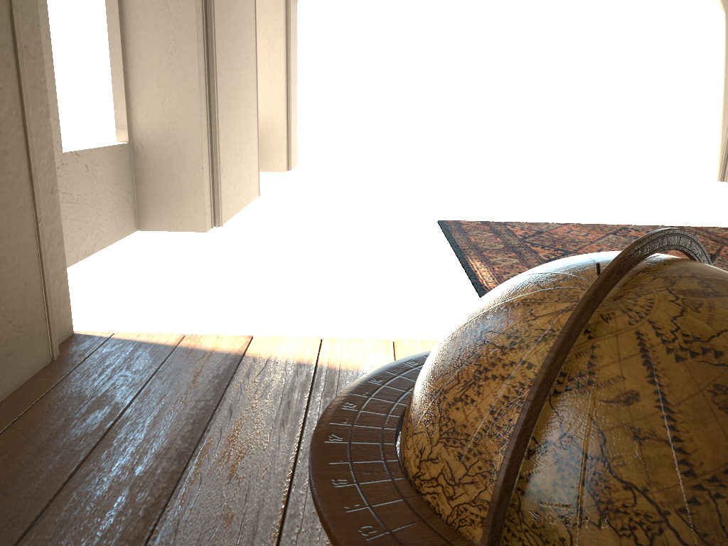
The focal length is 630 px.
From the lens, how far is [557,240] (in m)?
8.21

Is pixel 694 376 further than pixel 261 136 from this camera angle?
No

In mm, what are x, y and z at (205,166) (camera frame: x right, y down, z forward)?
(-2055, -1538, 8153)

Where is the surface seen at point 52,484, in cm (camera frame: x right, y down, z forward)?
(-138, 88, 280)

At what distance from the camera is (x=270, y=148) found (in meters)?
15.7

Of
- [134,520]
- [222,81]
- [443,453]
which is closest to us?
[443,453]

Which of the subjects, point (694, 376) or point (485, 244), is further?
point (485, 244)

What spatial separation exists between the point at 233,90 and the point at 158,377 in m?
6.43

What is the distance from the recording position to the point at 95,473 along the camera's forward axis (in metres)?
2.89

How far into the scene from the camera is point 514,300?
46.1 inches

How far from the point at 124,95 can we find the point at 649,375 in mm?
8011

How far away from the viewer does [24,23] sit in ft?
12.6

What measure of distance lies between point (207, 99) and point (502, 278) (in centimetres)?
450

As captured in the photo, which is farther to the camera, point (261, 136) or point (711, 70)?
point (711, 70)

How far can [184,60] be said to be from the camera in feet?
25.3

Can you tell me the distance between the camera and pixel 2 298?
3.54m

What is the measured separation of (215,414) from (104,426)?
0.57m

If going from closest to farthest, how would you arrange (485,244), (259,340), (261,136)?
(259,340)
(485,244)
(261,136)

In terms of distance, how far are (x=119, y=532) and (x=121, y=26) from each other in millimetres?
6853

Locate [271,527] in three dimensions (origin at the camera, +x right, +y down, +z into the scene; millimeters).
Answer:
(-375, 980, 2549)

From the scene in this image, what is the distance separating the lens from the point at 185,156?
8.05 metres

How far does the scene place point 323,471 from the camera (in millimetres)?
1190

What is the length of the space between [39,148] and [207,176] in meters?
4.24
